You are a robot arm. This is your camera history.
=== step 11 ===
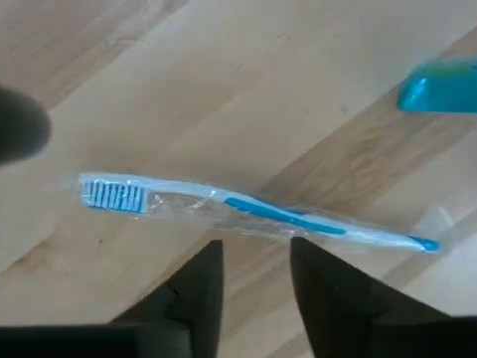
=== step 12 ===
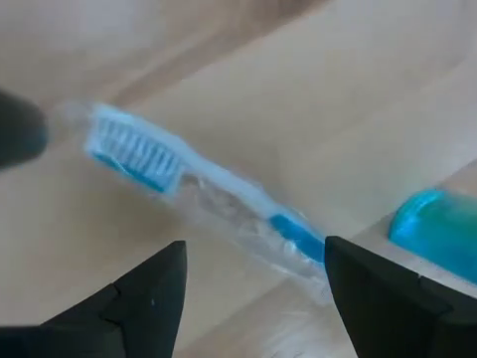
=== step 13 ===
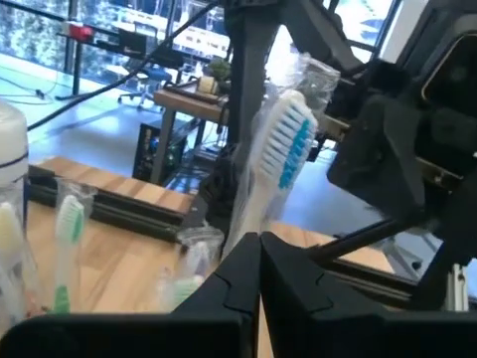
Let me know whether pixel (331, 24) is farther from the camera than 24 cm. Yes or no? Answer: yes
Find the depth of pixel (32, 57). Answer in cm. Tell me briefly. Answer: Roughly 421.0 cm.
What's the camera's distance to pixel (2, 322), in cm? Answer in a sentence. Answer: I'd say 18.6 cm.
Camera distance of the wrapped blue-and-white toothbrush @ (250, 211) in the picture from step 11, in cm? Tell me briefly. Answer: Looks like 15.8 cm.
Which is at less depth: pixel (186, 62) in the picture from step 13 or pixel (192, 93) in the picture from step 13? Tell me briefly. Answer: Pixel (192, 93) in the picture from step 13, I think.
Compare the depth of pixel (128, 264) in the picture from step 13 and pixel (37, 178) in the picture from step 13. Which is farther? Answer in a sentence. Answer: Pixel (37, 178) in the picture from step 13 is the more distant one.
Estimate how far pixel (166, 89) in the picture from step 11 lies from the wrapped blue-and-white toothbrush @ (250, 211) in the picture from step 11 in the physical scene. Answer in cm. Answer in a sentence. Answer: It's about 6.9 cm.
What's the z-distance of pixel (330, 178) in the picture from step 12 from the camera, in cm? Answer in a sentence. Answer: Pixel (330, 178) in the picture from step 12 sits about 12.5 cm away.
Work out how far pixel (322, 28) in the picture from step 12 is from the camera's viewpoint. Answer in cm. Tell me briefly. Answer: 11.1 cm, roughly.
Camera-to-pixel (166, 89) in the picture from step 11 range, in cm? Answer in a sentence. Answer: The camera is 14.5 cm from pixel (166, 89) in the picture from step 11.
